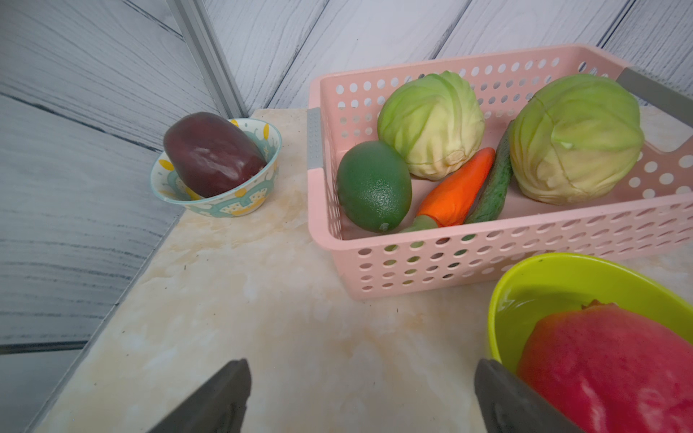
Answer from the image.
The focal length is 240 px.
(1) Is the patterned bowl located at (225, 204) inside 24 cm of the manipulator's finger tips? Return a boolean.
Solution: true
